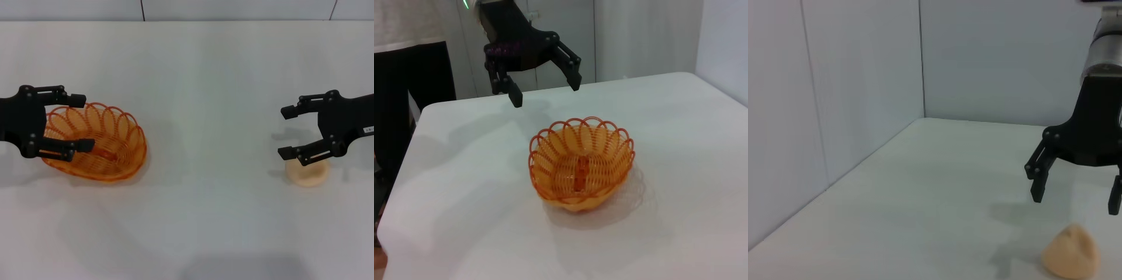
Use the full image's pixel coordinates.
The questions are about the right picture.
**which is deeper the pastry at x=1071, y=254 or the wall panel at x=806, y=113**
the wall panel

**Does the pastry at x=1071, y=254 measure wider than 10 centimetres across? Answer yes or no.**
no

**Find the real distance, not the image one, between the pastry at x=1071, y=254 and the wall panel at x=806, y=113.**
38.2 centimetres

